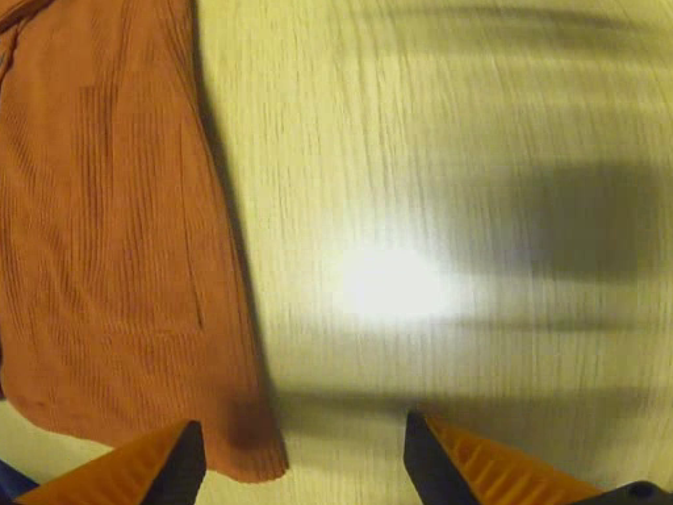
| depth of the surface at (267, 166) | 6.4 inches. |
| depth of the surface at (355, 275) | 6.0 inches. |
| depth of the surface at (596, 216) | 4.9 inches. |
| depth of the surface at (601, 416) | 4.8 inches. |
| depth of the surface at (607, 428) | 4.8 inches. |
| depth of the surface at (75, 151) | 7.6 inches. |
